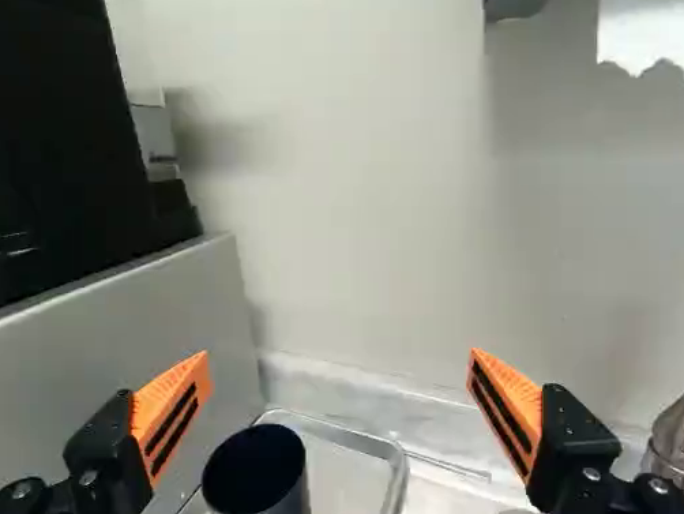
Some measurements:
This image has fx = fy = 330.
The camera sees the metal tray located at <395, 491> at a depth of 15 in.
From the lens, the point at <243, 8> is about 16 in away.
From the lens, the point at <485, 98> is about 13 in away.
The segment joining the point at <628, 169> and the metal tray located at <395, 491> has a length of 17 in.
When the point at <36, 56> and the point at <508, 101> are compared by camera distance, the farther is the point at <508, 101>.
The distance between the camera and the point at <285, 270> comes out to 20 in.
The segment joining the point at <285, 270> and the point at <36, 56> has a length of 13 in.
